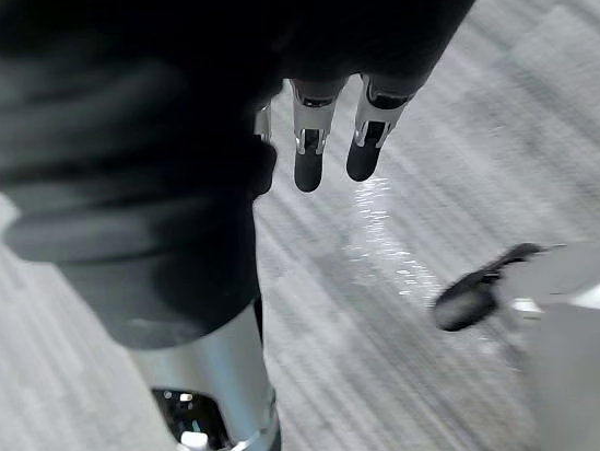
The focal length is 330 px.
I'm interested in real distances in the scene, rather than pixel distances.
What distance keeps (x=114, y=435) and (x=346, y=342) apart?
56.3 cm

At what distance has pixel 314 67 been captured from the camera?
0.066 metres

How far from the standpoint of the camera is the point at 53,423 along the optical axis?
2.456 feet

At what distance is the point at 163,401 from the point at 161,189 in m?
0.047

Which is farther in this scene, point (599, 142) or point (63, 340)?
point (63, 340)

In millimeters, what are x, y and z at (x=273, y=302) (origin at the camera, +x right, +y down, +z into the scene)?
(-52, 155, 653)

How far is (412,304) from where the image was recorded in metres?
0.586

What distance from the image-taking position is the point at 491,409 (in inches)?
20.75

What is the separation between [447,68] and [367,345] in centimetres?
54.8

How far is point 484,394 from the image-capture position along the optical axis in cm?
53.2

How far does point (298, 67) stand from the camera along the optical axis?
0.065 meters

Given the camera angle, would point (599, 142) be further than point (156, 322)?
Yes

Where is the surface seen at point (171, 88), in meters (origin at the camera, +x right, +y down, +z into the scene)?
(-0.017, -0.018, 0.044)

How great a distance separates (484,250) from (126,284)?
63.7 cm

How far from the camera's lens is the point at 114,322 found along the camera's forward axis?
5.9 centimetres

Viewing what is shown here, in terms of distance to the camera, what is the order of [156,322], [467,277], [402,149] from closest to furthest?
[156,322] → [467,277] → [402,149]

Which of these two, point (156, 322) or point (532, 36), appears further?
point (532, 36)

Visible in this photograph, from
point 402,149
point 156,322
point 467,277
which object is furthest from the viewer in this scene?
point 402,149

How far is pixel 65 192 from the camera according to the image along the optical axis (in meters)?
0.047

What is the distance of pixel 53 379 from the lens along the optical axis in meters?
0.762

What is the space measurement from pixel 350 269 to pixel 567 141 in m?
0.434

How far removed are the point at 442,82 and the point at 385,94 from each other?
0.662m

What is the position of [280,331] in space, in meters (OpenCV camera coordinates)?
(-0.038, 0.207, 0.639)
